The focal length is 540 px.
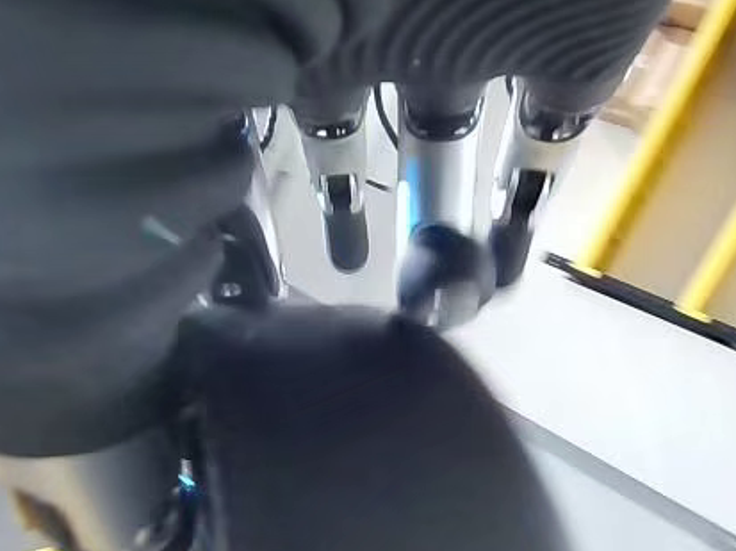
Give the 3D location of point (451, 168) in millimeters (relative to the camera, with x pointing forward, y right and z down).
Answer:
(127, 20, -24)

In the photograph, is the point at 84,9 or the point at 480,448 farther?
the point at 480,448

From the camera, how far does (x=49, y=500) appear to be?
6.6 cm

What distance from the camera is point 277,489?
0.202 feet

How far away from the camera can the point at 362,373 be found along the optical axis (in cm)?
7.3

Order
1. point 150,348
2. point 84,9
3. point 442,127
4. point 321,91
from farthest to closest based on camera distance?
point 442,127 > point 321,91 > point 150,348 > point 84,9

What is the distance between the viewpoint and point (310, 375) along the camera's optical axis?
72 mm

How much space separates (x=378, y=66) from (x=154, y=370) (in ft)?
0.16

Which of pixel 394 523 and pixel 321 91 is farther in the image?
pixel 321 91

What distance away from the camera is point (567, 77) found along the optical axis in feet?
0.25

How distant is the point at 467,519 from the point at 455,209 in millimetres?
86

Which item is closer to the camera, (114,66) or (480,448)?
(114,66)

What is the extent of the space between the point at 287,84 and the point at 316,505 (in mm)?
47

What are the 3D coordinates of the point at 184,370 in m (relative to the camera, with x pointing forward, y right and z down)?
(0.071, -0.024, 0.013)

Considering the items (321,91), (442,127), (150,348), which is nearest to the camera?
(150,348)

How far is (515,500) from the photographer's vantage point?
6.2 cm

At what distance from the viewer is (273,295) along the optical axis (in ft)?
0.36

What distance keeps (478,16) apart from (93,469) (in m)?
0.07

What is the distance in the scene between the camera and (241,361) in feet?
0.24

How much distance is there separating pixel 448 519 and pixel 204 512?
0.03 metres

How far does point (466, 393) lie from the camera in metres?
0.07

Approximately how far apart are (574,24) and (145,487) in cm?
8.1

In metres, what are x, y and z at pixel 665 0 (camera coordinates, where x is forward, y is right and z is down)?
(0.068, 0.037, -0.033)
